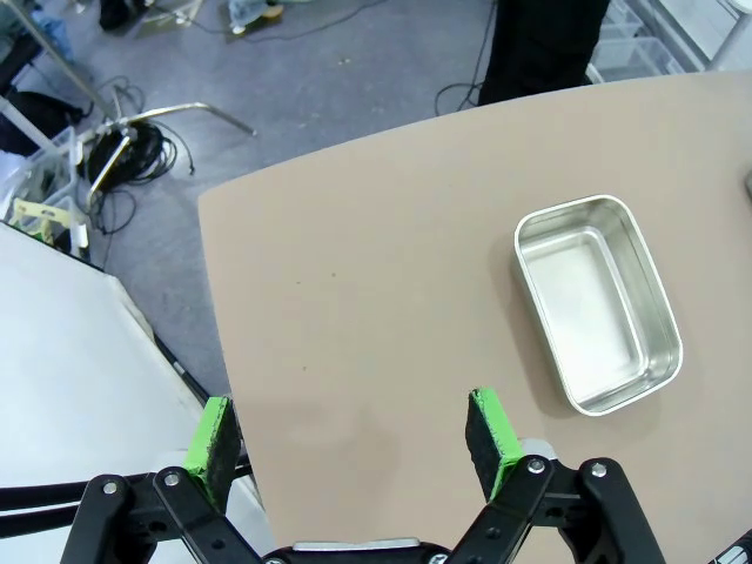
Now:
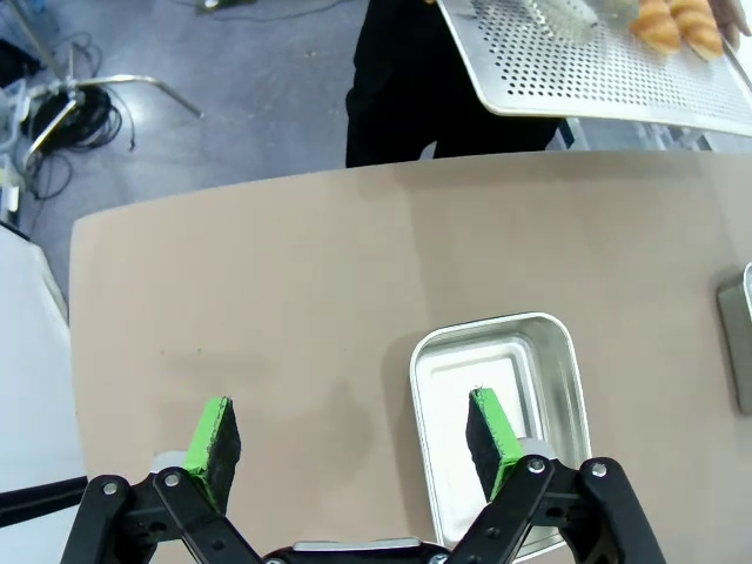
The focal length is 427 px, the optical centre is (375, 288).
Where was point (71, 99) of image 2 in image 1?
[124, 136]
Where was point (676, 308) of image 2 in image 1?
[713, 196]
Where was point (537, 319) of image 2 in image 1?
[602, 202]
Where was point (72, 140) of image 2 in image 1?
[130, 175]
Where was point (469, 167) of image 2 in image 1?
[523, 105]
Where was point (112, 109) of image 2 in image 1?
[165, 141]
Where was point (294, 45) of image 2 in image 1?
[327, 55]
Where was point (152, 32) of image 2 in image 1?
[187, 65]
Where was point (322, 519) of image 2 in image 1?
[459, 401]
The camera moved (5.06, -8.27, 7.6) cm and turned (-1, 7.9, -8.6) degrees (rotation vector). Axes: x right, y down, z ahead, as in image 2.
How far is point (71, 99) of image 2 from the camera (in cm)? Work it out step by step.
In image 1: (124, 136)
Lens distortion: too large to triangulate
Depth by eye ≈ 122.5 cm
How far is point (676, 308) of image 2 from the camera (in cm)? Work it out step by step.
In image 1: (713, 196)
Lens distortion: too large to triangulate
Depth by eye ≈ 37.4 cm
